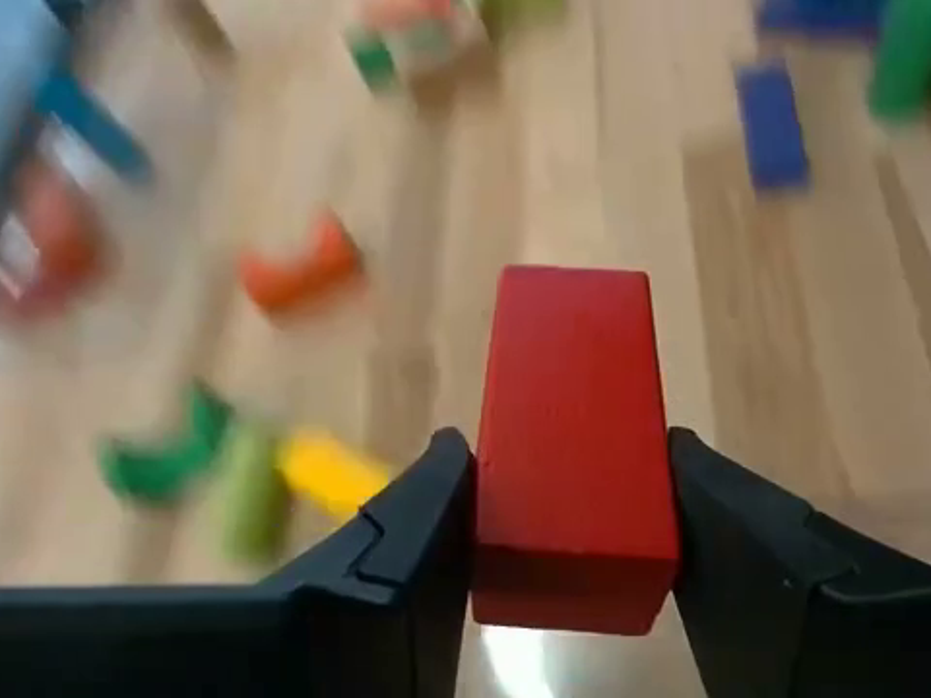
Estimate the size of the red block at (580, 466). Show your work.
Real size ≈ 6.2 cm
Endpoints: (572, 629), (590, 271)
Size in pixels = √((590 − 572)² + (629 − 271)²) = 358 px
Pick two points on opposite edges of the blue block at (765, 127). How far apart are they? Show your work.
Real size ≈ 2.6 cm
Endpoints: (745, 130), (799, 122)
Size in pixels = √((799 − 745)² + (130 − 122)²) = 55 px
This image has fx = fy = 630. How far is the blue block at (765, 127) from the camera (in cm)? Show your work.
Distance = focal length × real size ÷ size in pixels = 630 × 2.6 ÷ 55 = 29.8 cm
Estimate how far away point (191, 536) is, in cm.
31.3
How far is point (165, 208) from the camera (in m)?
0.426
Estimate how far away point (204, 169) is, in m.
0.434
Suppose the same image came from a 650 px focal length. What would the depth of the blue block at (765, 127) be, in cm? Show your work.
Distance = focal length × real size ÷ size in pixels = 650 × 2.6 ÷ 55 = 30.7 cm
